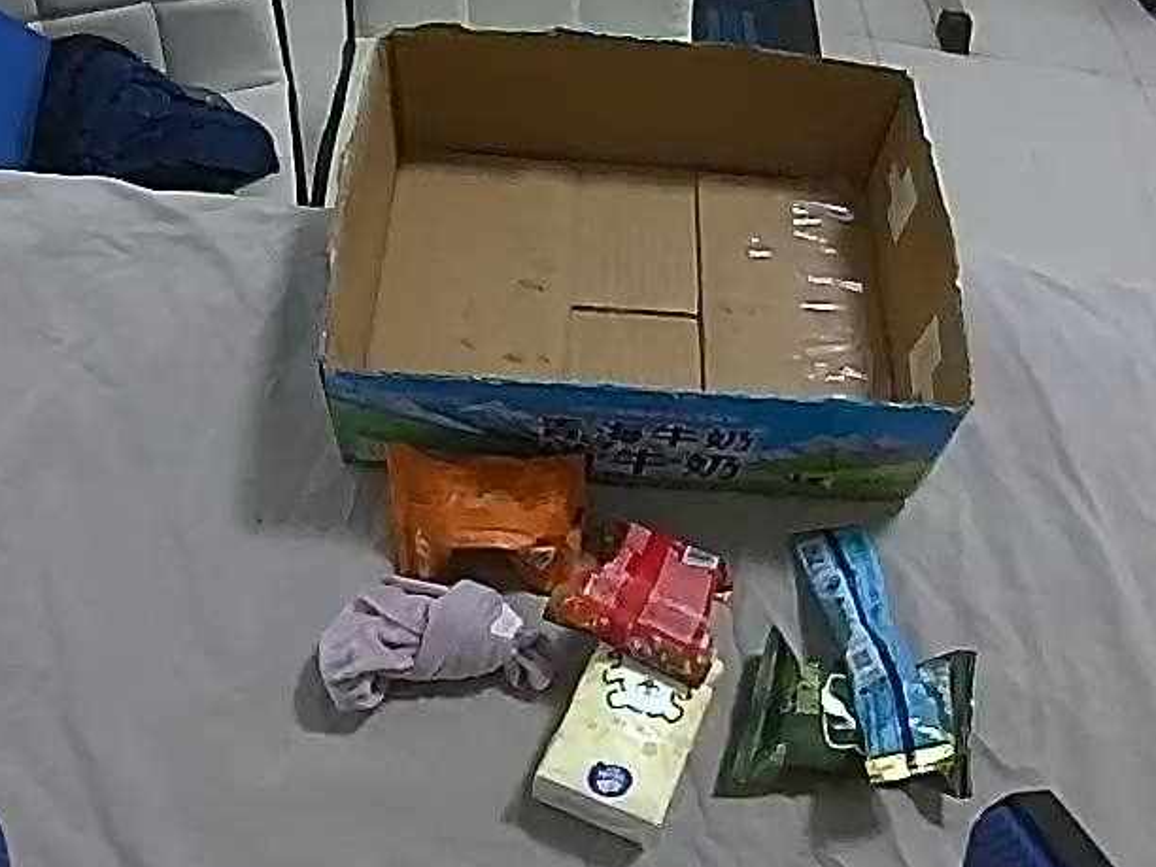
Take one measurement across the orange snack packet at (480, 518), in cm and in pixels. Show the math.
True span: about 9.9 cm
Edges: (390, 512), (581, 526)
Apparent span = sqrt((581 - 390)^2 + (526 - 512)^2) = 192 px
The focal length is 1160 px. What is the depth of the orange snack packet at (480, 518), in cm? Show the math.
Distance from the camera = focal length * true span / apparent span = 1160 * 9.9 / 192 = 59.8 cm
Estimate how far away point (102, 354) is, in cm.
70.8
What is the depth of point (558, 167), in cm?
72.6
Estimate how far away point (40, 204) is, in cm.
76.7
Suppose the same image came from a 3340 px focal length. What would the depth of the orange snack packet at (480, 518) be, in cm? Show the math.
Distance from the camera = focal length * true span / apparent span = 3340 * 9.9 / 192 = 172.2 cm
